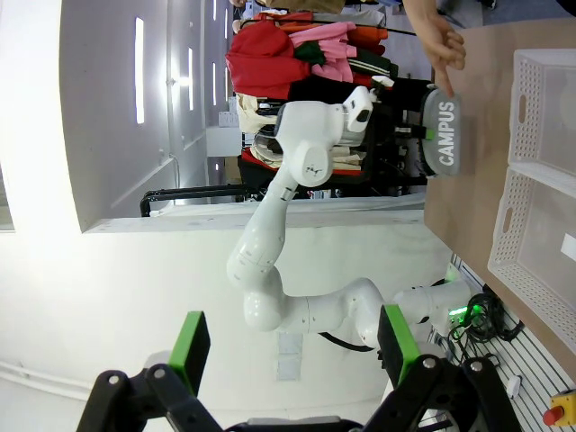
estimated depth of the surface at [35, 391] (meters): 2.00
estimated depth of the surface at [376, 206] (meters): 2.26
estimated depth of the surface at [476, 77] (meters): 0.63
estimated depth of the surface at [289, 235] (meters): 1.94
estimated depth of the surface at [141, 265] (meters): 1.89
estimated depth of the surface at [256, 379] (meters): 2.26
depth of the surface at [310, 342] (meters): 2.16
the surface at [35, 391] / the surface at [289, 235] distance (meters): 2.74
